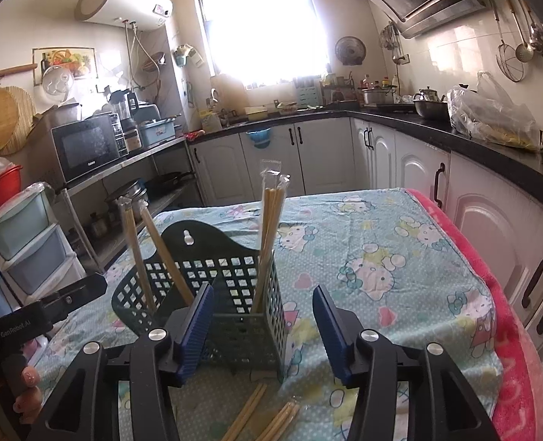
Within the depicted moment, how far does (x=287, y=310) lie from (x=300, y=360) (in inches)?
3.46

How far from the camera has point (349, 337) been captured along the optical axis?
3.01 inches

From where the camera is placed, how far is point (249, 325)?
0.180 meters

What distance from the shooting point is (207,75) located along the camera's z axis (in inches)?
75.92

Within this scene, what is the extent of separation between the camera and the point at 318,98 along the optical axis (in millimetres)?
1894

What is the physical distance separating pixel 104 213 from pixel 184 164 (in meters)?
0.818

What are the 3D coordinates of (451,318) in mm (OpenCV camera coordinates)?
(232, 120, 211)

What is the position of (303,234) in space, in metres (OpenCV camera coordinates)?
(0.063, 0.028, 0.461)

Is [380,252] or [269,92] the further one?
[269,92]

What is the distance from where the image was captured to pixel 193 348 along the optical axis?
7.8 cm

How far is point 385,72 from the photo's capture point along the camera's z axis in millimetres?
1656

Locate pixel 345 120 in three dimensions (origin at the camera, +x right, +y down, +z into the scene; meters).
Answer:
(0.533, -0.725, 1.518)

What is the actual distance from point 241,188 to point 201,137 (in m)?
0.524

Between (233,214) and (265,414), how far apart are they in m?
0.496

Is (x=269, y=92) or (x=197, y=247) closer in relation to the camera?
(x=197, y=247)

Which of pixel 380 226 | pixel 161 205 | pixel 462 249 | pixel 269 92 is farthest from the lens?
pixel 269 92

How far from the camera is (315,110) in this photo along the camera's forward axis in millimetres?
1727

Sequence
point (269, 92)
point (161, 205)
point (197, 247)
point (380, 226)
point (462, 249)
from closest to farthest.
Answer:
point (197, 247) → point (462, 249) → point (380, 226) → point (161, 205) → point (269, 92)

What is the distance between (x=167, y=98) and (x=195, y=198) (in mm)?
989

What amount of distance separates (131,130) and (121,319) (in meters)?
1.295

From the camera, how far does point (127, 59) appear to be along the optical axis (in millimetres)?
1329

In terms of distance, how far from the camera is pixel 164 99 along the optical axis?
1754 millimetres

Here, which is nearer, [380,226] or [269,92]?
[380,226]
